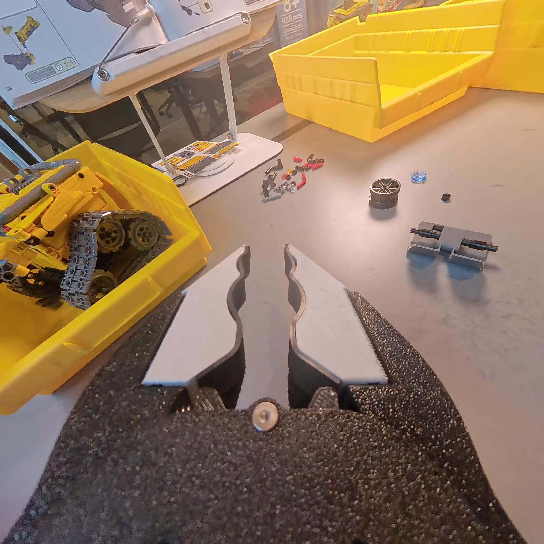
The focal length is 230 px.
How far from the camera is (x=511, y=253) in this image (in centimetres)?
18.9

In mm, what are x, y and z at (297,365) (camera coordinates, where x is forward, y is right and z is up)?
(73, 8, -30)

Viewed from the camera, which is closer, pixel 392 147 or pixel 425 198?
pixel 425 198

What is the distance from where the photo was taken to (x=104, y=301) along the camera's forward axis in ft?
0.633

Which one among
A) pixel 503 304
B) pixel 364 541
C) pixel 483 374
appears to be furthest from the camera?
pixel 503 304

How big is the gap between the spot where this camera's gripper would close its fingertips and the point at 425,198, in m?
0.207

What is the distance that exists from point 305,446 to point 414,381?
0.037m

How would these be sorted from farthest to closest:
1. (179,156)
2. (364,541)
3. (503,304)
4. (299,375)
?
(179,156) > (503,304) > (299,375) > (364,541)

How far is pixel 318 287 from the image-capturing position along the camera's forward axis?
0.100 m

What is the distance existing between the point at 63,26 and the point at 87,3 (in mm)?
34

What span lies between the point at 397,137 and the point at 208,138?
227.4 cm

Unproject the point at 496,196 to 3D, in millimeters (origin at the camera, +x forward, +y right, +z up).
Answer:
(229, 226, 76)

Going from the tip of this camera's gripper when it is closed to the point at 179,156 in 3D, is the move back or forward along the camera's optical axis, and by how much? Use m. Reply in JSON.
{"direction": "forward", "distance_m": 0.349}

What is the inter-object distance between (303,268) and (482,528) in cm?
8.9

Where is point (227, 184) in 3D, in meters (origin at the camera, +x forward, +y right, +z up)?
(0.370, -0.073, 0.143)

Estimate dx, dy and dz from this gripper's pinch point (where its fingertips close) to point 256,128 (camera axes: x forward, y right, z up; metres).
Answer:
(0.349, -0.033, 0.302)

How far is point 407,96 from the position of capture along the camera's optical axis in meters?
0.301

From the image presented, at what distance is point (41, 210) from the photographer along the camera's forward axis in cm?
19.3

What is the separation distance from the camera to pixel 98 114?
169.9cm

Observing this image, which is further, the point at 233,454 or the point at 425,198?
the point at 425,198

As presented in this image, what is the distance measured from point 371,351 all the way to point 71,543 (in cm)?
7.5

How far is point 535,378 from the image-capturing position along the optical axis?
0.451 ft

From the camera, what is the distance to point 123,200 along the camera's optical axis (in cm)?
27.5

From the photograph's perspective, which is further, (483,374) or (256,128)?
(256,128)

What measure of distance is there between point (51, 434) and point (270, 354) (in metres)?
0.190

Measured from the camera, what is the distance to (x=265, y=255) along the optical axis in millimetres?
256

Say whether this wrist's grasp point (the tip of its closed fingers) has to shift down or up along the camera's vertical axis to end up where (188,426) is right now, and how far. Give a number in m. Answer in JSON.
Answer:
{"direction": "down", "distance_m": 0.048}
